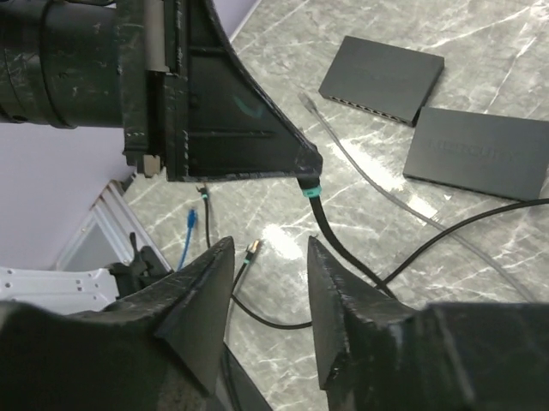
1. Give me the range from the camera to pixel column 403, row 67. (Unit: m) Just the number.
0.489
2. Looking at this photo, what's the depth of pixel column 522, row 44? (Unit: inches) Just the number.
17.6
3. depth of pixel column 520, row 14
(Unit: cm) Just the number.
45.5
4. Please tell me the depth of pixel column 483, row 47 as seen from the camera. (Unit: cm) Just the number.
46.9
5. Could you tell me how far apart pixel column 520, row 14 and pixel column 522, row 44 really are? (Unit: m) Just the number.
0.044
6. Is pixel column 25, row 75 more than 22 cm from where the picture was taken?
No.
